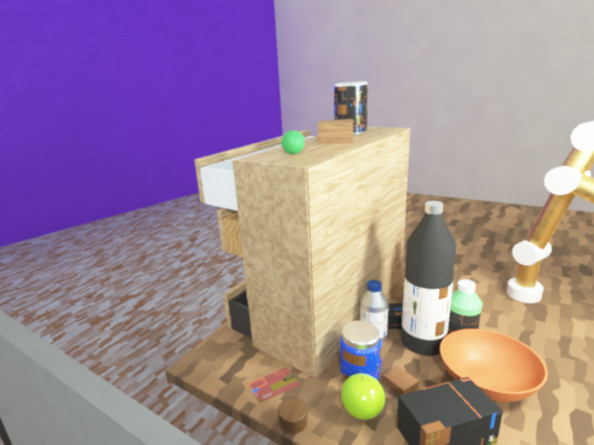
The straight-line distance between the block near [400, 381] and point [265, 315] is 277 mm.
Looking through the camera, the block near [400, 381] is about 709 mm away.
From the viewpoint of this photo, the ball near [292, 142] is 685 mm away.
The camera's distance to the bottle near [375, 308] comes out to 803 mm.
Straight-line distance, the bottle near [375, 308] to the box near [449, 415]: 254 mm.
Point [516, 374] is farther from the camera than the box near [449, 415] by 149 mm.
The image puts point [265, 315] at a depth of 780 mm.
